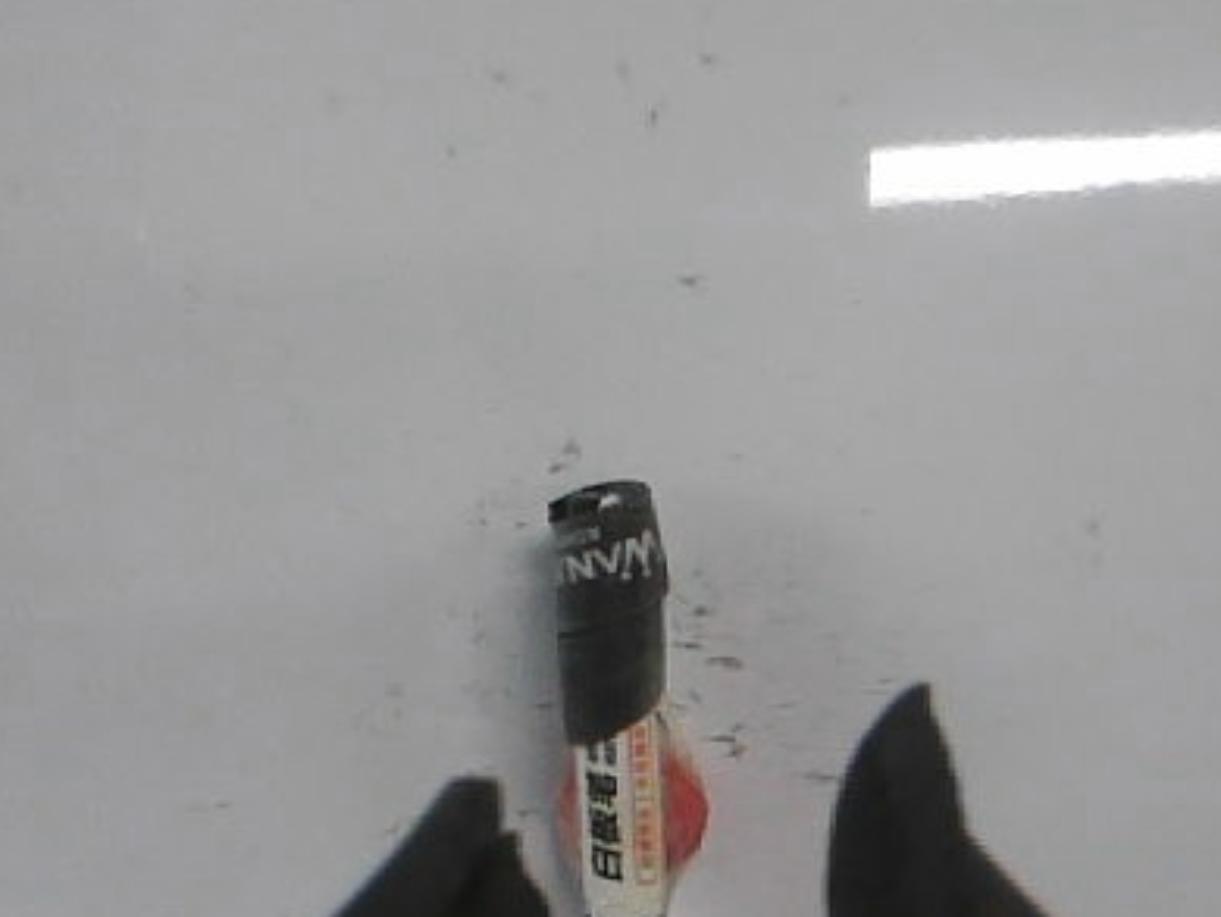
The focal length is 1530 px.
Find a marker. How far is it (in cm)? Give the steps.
Location: (605, 524)
Edge pixels: (574, 842), (665, 836)
Size in pixels = √((665 - 574)² + (842 - 836)²) = 91 px
Actual size ≈ 1.7 cm
Distance from the camera = focal length · actual size / size in pixels = 1530 · 1.7 / 91 = 28.6 cm
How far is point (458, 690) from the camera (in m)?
0.301
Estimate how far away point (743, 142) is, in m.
0.278
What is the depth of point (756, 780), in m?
0.303
